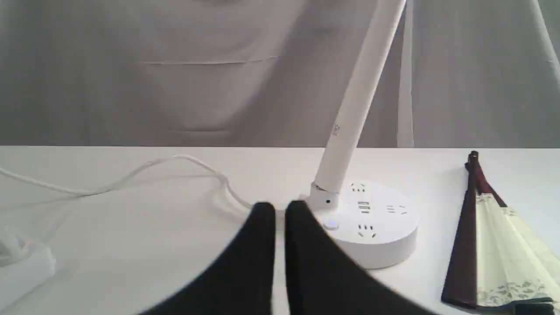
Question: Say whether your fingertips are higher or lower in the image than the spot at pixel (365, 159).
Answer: Lower

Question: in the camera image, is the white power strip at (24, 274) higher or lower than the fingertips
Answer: Lower

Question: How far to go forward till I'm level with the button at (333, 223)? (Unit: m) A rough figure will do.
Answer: Around 0.28 metres

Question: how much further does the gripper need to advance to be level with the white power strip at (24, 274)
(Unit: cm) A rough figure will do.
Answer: Around 21 centimetres

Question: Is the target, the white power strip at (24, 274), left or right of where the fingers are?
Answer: Left

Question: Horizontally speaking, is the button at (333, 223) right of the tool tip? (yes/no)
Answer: Yes

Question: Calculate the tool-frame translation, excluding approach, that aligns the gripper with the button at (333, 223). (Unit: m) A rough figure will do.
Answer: 0.07 metres to the right, then 0.17 metres down

